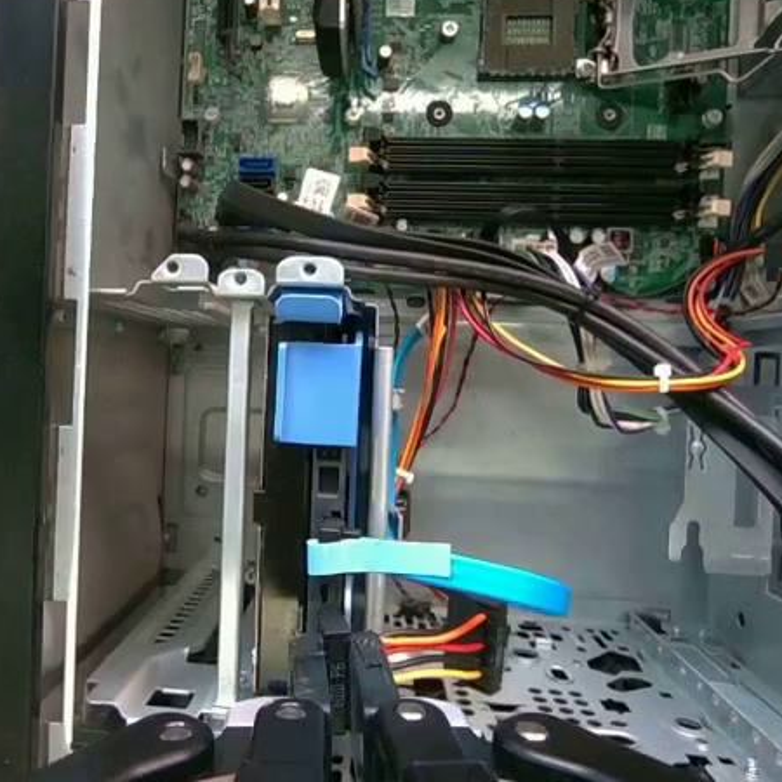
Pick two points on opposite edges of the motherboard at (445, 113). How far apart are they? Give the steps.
Real span ≈ 24.6 cm
Edge pixels: (182, 102), (729, 125)
Span in pixels = sqrt((729 - 182)^2 + (125 - 102)^2) = 547 px
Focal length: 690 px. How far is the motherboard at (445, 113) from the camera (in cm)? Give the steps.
Depth = focal length * real span / span in pixels = 690 * 24.6 / 547 = 31.0 cm
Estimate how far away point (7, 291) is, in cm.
16.9
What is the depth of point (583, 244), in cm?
30.0
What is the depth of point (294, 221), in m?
0.249
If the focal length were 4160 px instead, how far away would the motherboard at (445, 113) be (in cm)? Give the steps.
Depth = focal length * real span / span in pixels = 4160 * 24.6 / 547 = 187.1 cm
